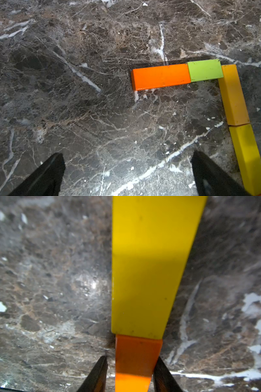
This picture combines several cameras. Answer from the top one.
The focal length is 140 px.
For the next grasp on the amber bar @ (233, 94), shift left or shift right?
right
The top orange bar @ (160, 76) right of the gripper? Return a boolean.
true
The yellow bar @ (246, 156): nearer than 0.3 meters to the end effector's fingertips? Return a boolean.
true
